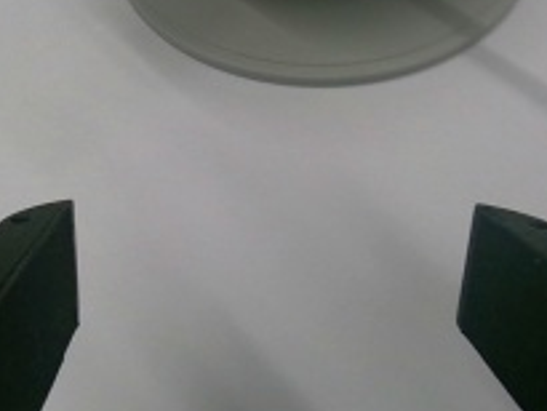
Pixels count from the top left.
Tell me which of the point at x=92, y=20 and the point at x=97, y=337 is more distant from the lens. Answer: The point at x=92, y=20.
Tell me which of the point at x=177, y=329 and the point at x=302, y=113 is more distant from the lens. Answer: The point at x=302, y=113.
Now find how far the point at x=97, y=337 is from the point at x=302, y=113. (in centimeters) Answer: Around 9.3 cm.
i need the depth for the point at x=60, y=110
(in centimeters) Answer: Around 18.7 cm.
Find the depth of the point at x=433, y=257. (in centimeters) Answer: Around 16.6 cm.
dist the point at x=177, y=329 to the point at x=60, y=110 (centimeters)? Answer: Around 8.6 cm.
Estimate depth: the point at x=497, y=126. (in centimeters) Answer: Around 18.7 cm.
